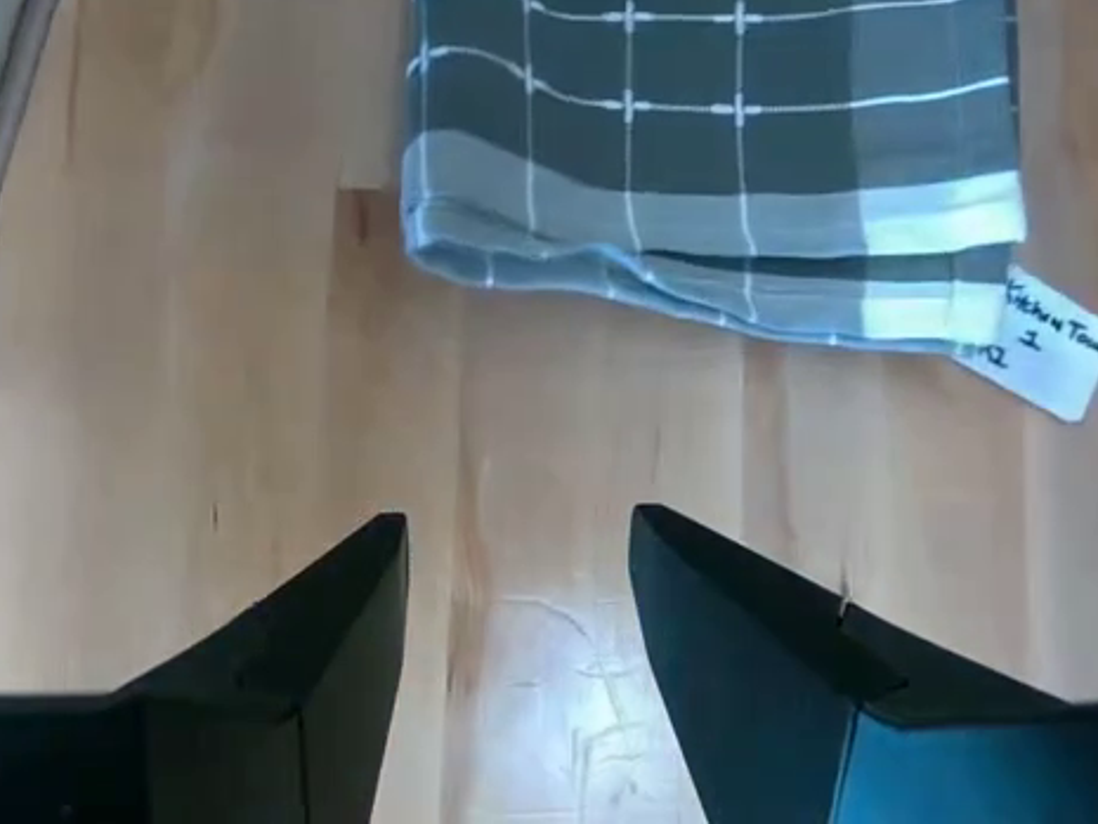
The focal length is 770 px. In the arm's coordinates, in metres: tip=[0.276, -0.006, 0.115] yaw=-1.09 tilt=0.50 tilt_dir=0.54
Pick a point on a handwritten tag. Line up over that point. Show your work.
Handwritten tag: at (1054, 345)
Going straight down, the gripper lands at: (510, 534)
Error right in the picture ~ 0.171 m
Error up in the picture ~ 0.058 m
Picture right, in the arm's axes = (cos(yaw), sin(yaw)) = (cos(-1.09), sin(-1.09)) = (0.462, -0.887)
Picture up, in the arm's axes = (-sin(yaw), cos(yaw)) = (0.887, 0.462)
Move = error right * picture right + error up * picture up = 0.171 * (0.462, -0.887) + 0.058 * (0.887, 0.462) = (0.130, -0.125) m
Target = tip + move = (0.276, -0.006) + (0.130, -0.125) = (0.406, -0.131) m
Length of the move = sqrt(0.130**2 + (-0.125)**2) = 0.180 m
Lined up to begin with (within 0.02 m)? 0.180 >= 0.02, so no
